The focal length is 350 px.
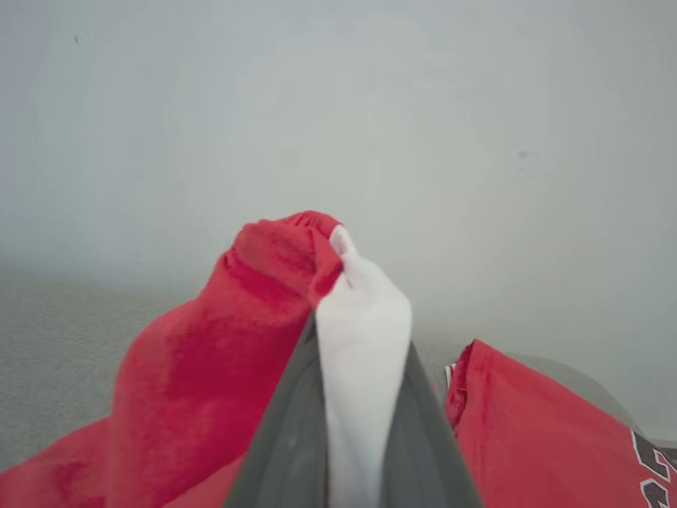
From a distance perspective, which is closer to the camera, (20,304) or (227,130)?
(20,304)

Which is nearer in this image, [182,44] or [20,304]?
[20,304]

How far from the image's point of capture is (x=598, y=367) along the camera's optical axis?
22.89 inches

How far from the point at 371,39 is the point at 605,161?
34.2 centimetres

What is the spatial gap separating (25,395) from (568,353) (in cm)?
70.3

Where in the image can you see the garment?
(197, 380)

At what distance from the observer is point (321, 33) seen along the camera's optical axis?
1.284 ft

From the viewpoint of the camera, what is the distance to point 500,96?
0.406 meters

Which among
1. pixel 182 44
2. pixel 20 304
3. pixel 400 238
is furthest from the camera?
pixel 400 238

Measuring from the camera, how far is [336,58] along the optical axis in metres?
0.402

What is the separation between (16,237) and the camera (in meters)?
0.541

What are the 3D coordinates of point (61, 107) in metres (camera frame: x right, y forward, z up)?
(-0.348, 0.449, 0.184)

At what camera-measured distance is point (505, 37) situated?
1.241ft

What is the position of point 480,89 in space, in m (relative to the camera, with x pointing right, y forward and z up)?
(0.171, 0.404, 0.199)

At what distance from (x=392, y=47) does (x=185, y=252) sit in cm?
39.7

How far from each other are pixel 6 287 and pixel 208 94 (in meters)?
0.297

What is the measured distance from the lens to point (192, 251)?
1.743 ft

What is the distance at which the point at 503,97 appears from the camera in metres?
0.406
